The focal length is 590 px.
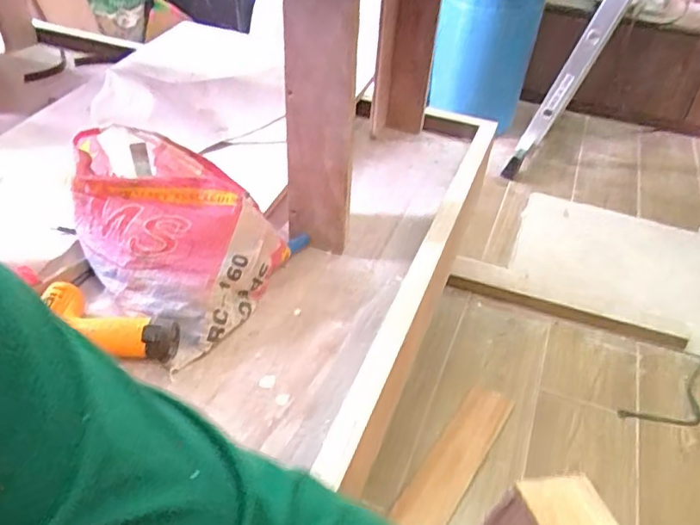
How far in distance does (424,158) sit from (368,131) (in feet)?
0.50

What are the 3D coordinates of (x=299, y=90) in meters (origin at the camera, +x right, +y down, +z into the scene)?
(-0.073, -0.245, 0.837)

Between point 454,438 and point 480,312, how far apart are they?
0.36m

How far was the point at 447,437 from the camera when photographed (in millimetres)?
1231

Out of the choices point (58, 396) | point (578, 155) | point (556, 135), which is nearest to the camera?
point (58, 396)

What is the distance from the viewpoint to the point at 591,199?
6.760 ft

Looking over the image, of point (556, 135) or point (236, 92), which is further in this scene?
point (556, 135)

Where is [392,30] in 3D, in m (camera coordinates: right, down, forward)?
(0.096, -0.527, 1.333)

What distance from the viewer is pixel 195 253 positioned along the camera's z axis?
804 mm

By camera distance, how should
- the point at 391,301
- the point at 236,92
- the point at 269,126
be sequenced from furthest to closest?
the point at 236,92, the point at 269,126, the point at 391,301

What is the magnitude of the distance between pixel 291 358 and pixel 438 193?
0.52m

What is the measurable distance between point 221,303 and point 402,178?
0.56m

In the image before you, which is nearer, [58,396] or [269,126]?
[58,396]

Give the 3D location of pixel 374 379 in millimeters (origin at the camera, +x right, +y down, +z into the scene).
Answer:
(33, 157, 783)

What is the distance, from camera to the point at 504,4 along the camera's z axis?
88.08 inches

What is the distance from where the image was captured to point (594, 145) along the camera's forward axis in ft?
7.85

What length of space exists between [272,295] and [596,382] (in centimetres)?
82.0

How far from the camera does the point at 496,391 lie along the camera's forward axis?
1314mm

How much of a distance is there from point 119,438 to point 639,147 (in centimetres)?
245.1

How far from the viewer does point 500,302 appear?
1.48 meters

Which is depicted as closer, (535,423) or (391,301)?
(391,301)

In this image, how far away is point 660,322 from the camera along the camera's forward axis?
1426 mm

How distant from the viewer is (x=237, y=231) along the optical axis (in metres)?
0.84
